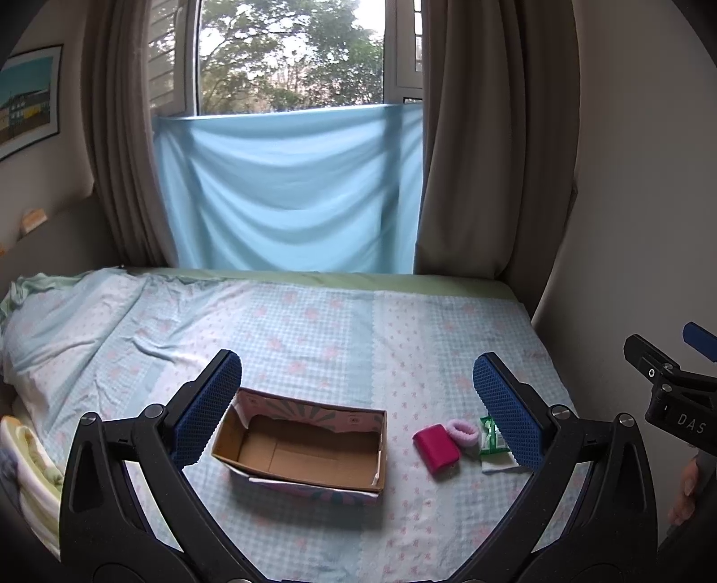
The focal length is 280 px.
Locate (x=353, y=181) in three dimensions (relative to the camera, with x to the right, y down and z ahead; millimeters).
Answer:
(-28, -378, 1088)

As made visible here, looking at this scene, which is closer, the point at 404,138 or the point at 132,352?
the point at 132,352

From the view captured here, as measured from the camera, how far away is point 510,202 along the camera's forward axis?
83.3 cm

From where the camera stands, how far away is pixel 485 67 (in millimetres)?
599

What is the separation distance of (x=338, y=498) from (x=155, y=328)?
808 millimetres

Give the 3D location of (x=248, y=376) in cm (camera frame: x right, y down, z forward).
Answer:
(-29.3, 27.1, 64.8)

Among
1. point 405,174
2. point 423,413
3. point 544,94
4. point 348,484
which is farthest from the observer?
point 405,174

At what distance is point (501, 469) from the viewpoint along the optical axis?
0.42 metres

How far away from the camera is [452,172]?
0.83m

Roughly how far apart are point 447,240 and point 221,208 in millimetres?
1014

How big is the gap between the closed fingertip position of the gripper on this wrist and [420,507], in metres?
0.49

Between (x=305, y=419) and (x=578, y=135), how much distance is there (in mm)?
1187

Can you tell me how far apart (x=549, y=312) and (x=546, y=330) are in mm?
76

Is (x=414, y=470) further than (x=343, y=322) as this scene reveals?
No

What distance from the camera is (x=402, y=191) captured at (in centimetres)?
110.3

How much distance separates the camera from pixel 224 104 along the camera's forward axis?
3.040ft

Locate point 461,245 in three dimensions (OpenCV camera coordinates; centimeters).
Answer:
(37.1, -10.4, 96.1)

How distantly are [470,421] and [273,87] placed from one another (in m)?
1.31

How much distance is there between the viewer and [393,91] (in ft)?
2.92

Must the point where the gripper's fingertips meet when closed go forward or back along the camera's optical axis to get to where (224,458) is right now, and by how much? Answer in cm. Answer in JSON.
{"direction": "forward", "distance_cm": 24.2}

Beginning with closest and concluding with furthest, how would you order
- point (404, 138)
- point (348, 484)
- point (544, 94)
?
1. point (348, 484)
2. point (544, 94)
3. point (404, 138)

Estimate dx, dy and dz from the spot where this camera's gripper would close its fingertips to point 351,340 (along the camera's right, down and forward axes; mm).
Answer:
(-25, 154, 641)

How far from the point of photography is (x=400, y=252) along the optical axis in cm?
124.6

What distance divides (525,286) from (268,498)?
1.11 meters

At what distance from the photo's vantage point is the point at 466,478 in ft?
1.38

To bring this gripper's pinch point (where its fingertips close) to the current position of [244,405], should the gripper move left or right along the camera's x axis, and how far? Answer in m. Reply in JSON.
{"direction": "left", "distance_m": 0.253}

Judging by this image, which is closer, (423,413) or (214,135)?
(423,413)
